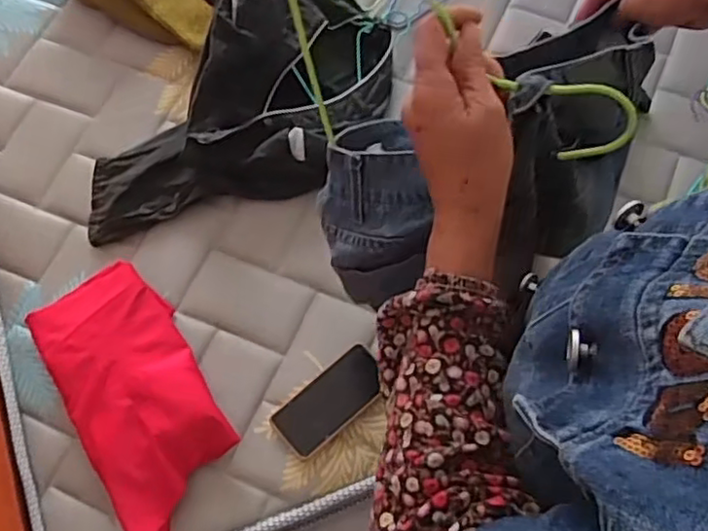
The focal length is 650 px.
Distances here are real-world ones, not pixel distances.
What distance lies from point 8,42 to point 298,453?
827mm

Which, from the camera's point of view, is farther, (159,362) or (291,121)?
(291,121)

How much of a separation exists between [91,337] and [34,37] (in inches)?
22.10

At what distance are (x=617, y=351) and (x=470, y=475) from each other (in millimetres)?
134

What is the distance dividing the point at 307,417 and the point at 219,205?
33.8 cm

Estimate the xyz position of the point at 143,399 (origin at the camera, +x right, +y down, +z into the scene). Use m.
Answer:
(-0.267, 0.170, 0.836)

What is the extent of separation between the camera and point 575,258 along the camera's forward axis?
323 mm

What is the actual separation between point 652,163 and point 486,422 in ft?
2.556

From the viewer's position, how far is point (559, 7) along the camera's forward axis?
110.4 centimetres

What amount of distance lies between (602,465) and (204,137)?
0.838 m

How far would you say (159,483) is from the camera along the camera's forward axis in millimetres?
803

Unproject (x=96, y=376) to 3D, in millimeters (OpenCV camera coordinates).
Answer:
(-332, 144, 854)

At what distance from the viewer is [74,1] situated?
3.671ft

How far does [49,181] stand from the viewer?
3.328 feet

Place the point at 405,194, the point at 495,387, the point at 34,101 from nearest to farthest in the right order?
the point at 495,387 < the point at 405,194 < the point at 34,101

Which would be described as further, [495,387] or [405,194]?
[405,194]

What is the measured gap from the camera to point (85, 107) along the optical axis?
105.6 centimetres

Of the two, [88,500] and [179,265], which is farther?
[179,265]

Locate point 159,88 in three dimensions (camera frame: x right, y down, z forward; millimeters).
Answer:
(-312, -282, 1067)

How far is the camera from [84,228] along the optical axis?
98.0 centimetres

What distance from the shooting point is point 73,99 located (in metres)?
1.062

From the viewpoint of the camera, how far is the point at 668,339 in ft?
0.668

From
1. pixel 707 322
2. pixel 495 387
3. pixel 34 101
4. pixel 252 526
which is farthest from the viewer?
pixel 34 101
